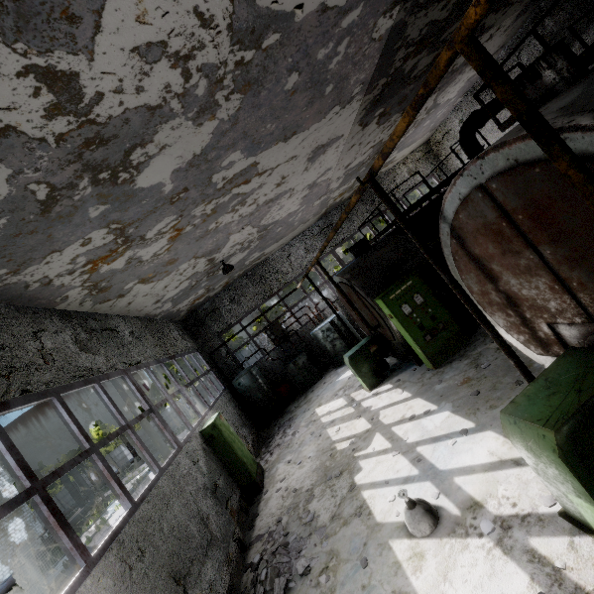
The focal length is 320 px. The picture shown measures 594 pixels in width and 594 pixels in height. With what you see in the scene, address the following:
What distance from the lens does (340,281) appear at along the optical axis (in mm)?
10811

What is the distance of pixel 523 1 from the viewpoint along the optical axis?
9.74m

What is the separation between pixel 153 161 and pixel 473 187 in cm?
467

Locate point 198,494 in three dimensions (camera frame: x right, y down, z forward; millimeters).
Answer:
(-2223, 4442, 7259)

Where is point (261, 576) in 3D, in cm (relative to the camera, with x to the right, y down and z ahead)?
(-65, 500, 581)

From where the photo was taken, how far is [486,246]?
4073 millimetres

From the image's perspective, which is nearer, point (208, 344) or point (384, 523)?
point (384, 523)

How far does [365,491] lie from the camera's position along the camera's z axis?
6.28m

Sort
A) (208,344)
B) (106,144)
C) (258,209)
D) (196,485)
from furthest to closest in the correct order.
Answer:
(208,344), (258,209), (196,485), (106,144)

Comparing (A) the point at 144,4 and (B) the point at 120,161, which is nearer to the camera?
(A) the point at 144,4

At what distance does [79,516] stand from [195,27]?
37.1 m

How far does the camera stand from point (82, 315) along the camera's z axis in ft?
26.1

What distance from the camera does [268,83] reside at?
207 inches

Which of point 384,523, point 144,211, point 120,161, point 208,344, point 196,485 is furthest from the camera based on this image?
point 208,344

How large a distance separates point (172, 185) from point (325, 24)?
12.2ft

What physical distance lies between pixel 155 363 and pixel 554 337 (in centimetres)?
1001

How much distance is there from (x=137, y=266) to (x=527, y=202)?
7.90m

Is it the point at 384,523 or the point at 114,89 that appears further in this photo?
the point at 384,523

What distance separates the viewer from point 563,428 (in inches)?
115

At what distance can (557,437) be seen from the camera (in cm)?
291

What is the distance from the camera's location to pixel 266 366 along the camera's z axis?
17229 millimetres

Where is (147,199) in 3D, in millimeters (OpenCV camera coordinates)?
(-2778, -1806, 5816)

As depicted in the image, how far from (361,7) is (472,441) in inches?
296
